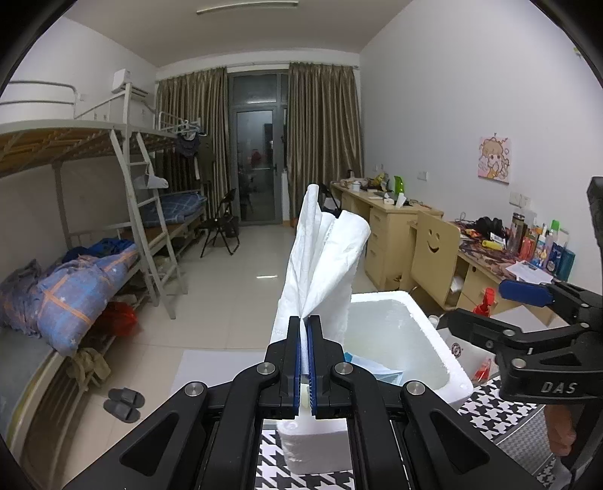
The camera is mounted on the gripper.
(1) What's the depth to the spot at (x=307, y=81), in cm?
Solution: 272.3
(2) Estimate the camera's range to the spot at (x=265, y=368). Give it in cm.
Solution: 8.1
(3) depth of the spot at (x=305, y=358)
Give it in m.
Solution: 0.102
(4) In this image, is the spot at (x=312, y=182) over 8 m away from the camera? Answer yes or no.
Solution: No
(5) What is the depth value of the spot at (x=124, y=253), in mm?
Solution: 1238
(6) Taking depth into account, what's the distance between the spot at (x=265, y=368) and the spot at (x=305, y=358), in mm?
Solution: 26
